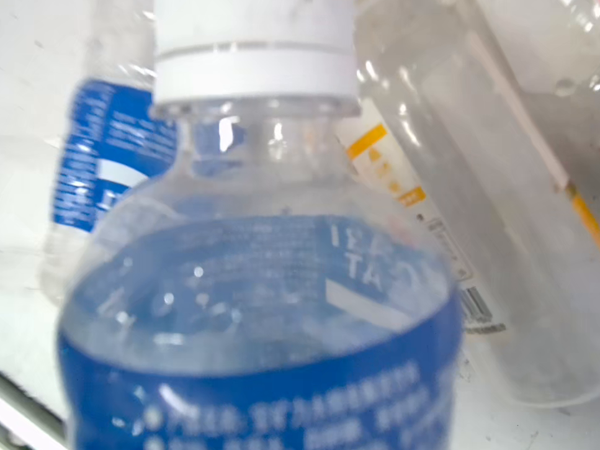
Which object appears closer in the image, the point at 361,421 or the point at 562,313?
the point at 361,421

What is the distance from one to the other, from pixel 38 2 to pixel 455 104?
0.629 feet

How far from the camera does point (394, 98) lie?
0.135m

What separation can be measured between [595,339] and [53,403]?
0.217 metres

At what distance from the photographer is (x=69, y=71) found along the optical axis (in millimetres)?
186

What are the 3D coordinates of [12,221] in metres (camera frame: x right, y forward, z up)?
(-0.138, 0.190, 0.001)

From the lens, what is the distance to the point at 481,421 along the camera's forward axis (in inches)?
7.56

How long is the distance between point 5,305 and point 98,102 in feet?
0.408

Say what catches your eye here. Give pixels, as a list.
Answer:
- white cap (255, 4)

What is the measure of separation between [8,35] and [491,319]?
236mm

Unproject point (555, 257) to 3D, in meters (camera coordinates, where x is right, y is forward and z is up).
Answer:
(0.077, 0.135, -0.009)

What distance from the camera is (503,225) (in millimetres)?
135

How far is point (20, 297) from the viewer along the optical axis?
19.1 cm

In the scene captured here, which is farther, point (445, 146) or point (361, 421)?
point (445, 146)

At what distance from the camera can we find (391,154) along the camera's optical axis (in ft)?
0.451

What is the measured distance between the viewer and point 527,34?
0.178m

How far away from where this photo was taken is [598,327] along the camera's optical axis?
13.5 centimetres
